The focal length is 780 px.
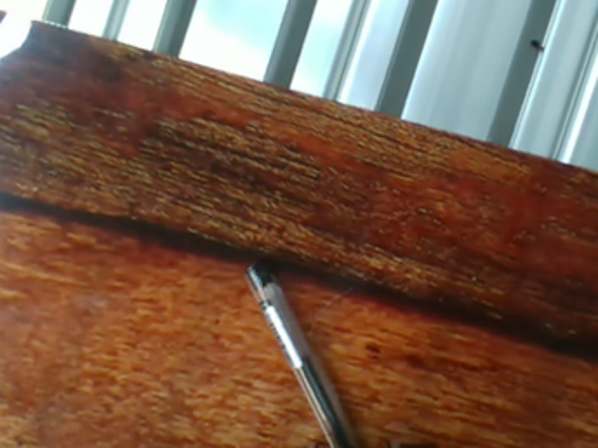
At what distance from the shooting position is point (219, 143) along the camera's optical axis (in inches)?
10.72

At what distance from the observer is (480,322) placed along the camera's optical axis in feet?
0.854

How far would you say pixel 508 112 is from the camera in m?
0.264

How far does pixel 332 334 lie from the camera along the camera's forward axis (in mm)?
266

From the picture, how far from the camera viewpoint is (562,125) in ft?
0.859

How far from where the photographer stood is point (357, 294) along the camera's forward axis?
26.5cm

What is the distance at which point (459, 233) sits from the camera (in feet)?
0.860

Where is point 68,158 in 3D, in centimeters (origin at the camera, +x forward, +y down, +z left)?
(27.8, -2.2, 7.8)

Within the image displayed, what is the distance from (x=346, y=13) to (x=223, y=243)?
9.0 centimetres

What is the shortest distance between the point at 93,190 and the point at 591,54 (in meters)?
0.176

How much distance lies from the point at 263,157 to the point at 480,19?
88mm

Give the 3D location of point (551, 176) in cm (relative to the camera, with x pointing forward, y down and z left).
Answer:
(25.9, -1.6, -8.5)

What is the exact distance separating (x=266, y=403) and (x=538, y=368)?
9.2 cm

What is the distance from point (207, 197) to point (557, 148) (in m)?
0.120

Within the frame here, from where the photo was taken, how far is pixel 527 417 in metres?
0.257

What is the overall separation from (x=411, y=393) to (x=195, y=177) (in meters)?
0.104

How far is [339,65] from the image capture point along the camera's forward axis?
27.1cm

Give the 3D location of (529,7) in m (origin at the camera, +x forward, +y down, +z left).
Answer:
(0.265, -0.074, -0.079)
